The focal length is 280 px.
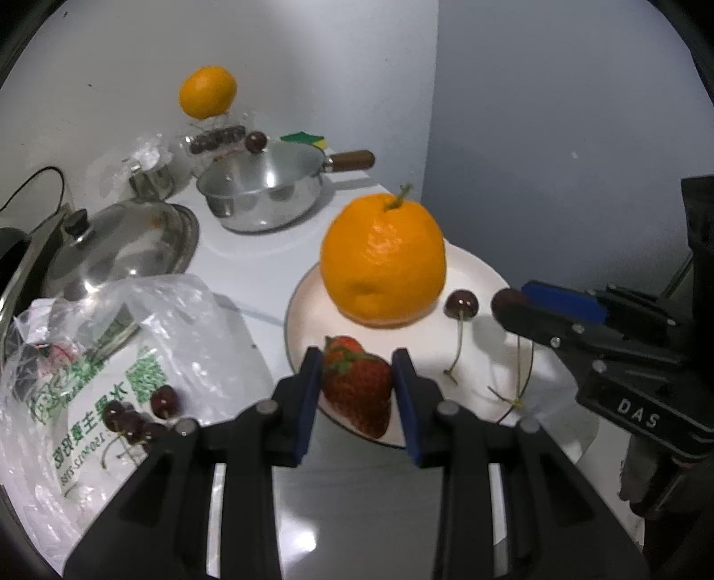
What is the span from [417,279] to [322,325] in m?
0.086

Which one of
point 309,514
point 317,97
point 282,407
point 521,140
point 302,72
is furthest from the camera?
point 317,97

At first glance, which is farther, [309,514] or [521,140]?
[521,140]

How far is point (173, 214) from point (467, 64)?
491 mm

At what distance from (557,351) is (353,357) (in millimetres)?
97

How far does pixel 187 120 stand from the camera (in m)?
0.393

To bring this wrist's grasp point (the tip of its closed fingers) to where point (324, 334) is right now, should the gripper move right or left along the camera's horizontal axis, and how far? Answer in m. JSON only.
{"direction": "left", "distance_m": 0.024}

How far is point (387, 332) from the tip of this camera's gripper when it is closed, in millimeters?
82

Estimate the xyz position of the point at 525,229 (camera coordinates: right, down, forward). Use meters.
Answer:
(0.258, -0.089, 0.353)

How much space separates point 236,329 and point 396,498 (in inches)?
7.22

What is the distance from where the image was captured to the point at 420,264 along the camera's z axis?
16.2 cm

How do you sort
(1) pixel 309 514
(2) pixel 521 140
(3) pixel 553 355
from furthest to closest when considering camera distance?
(2) pixel 521 140 > (3) pixel 553 355 > (1) pixel 309 514

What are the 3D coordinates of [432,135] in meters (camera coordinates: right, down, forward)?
(0.143, -0.287, 0.442)

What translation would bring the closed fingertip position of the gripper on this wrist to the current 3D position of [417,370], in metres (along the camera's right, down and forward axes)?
(0.044, 0.024, 0.057)

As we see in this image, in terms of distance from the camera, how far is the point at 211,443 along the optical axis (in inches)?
2.50

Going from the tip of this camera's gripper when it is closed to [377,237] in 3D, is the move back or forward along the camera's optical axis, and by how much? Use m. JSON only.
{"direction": "forward", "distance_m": 0.029}

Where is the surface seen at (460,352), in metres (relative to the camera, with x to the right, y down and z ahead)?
(0.080, 0.049, 0.195)

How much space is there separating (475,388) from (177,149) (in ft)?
1.922

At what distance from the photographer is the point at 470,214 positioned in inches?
17.63

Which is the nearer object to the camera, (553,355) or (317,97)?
(553,355)

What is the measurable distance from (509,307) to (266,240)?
0.263 m

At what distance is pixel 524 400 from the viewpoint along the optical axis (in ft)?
0.568

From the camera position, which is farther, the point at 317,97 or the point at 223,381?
the point at 317,97

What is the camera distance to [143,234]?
251mm

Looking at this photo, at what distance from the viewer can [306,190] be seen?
0.964 ft

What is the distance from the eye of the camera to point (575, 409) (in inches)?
6.31

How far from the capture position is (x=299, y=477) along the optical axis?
14.4 centimetres
